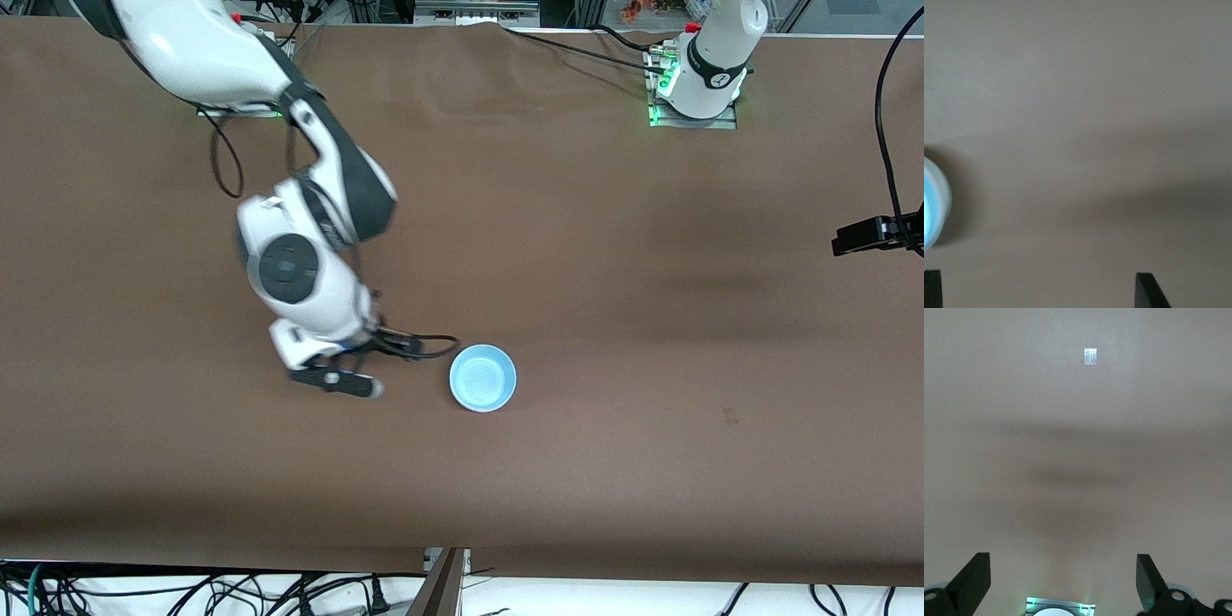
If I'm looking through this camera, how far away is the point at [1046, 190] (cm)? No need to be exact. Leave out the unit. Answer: 36
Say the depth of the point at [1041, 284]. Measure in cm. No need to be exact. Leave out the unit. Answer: 37
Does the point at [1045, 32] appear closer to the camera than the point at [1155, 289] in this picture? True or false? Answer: False.
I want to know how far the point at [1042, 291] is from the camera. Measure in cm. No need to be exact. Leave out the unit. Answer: 37
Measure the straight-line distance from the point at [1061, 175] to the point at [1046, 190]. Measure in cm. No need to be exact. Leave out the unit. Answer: 2
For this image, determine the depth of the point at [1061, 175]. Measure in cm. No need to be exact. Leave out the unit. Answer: 35
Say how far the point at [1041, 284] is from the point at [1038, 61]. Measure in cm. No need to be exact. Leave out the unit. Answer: 25
